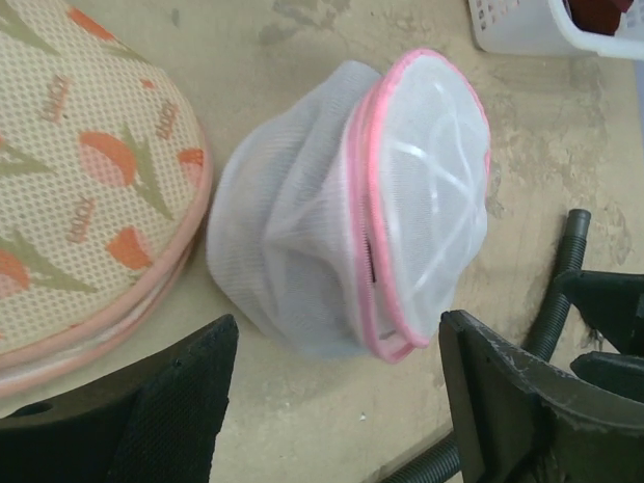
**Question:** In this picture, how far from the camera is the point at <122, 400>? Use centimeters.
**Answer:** About 8.3 centimeters.

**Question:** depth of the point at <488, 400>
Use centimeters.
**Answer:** It's roughly 10.4 centimeters from the lens.

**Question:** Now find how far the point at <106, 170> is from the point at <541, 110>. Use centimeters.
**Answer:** approx 43.3 centimeters

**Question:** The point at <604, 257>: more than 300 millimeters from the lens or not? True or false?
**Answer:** True

